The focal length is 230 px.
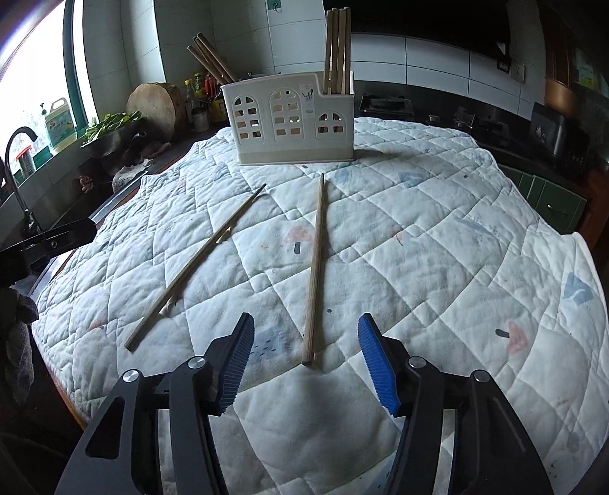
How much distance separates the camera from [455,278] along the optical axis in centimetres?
16.2

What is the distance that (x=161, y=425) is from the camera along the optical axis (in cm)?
10.0

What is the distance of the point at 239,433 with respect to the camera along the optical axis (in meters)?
0.101

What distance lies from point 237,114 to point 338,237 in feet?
0.832

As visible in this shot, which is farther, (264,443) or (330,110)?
(330,110)

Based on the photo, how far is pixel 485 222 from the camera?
8.14 inches

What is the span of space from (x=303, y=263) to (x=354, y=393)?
108 mm

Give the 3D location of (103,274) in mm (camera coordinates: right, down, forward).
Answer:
(-246, 19, 210)

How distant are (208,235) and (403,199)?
0.219 metres

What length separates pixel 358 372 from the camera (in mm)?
123

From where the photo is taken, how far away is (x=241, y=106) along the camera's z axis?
0.939 ft

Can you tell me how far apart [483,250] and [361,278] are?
134 mm

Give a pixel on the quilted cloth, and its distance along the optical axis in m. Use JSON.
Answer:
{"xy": [437, 248], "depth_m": 0.187}

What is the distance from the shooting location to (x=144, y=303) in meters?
0.174

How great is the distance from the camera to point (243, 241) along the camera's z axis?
218mm

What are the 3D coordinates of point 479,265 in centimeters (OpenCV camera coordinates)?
(15.8, 0.6, 16.7)

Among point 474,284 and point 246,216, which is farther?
point 246,216

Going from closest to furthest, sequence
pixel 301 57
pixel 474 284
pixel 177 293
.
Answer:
1. pixel 474 284
2. pixel 177 293
3. pixel 301 57
